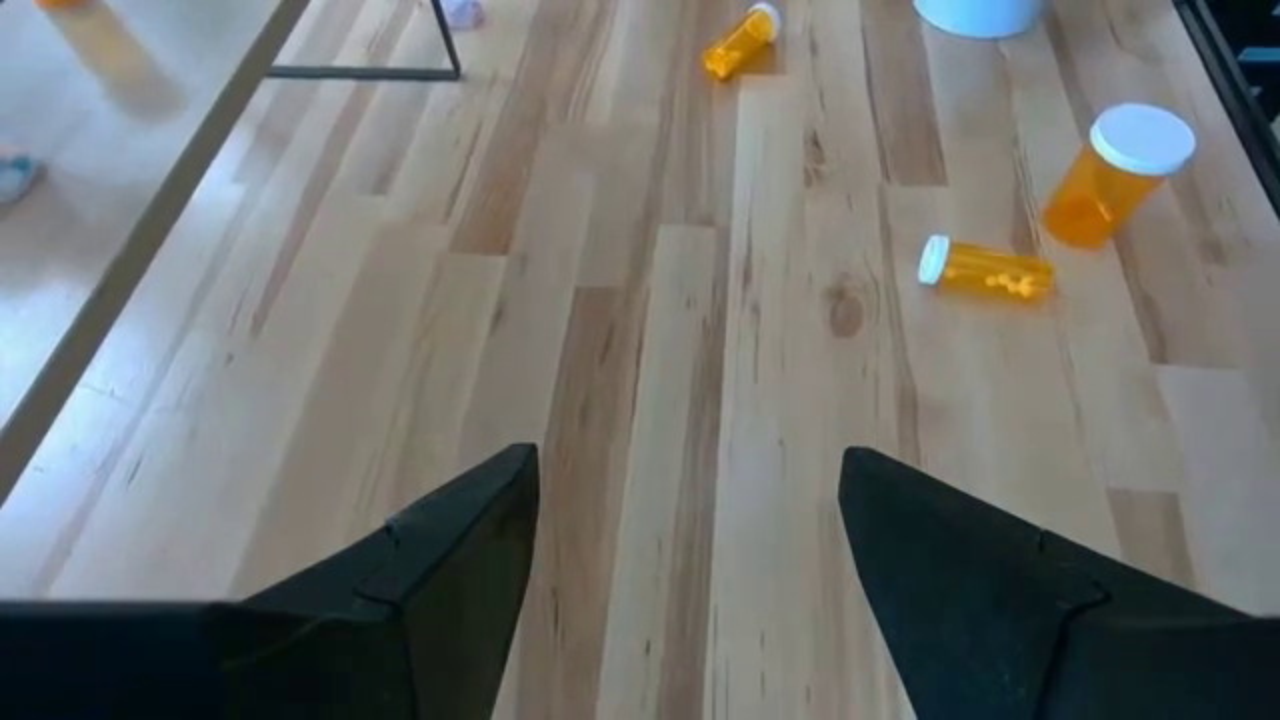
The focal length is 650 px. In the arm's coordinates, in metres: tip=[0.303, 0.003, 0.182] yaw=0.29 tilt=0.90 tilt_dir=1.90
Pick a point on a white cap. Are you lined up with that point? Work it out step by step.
White cap: pixel (1141, 137)
Spot straight below the gripper: (696, 653)
Offset right in the image ≈ 0.238 m
Offset up in the image ≈ 0.230 m
Image right, in the arm's axes = (cos(yaw), sin(yaw)) = (cos(0.29), sin(0.29)) = (0.958, 0.286)
Image up, in the arm's axes = (-sin(yaw), cos(yaw)) = (-0.286, 0.958)
Move = offset right × image right + offset up × image up = 0.238 × (0.958, 0.286) + 0.230 × (-0.286, 0.958) = (0.162, 0.288) m
New position = tip + move = (0.303, 0.003) + (0.162, 0.288) = (0.465, 0.291) m
Length of the move = √(0.162² + 0.288²) = 0.330 m
Lined up (within 0.02 m)? 0.330 ≥ 0.02, so no
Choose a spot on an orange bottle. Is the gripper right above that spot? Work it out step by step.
Orange bottle: pixel (967, 269)
Spot straight below the gripper: (696, 653)
Offset right in the image ≈ 0.157 m
Offset up in the image ≈ 0.189 m
Image right, in the arm's axes = (cos(yaw), sin(yaw)) = (cos(0.29), sin(0.29)) = (0.958, 0.286)
Image up, in the arm's axes = (-sin(yaw), cos(yaw)) = (-0.286, 0.958)
Move = offset right × image right + offset up × image up = 0.157 × (0.958, 0.286) + 0.189 × (-0.286, 0.958) = (0.096, 0.226) m
New position = tip + move = (0.303, 0.003) + (0.096, 0.226) = (0.399, 0.229) m
Length of the move = √(0.096² + 0.226²) = 0.246 m
Lined up (within 0.02 m)? 0.246 ≥ 0.02, so no
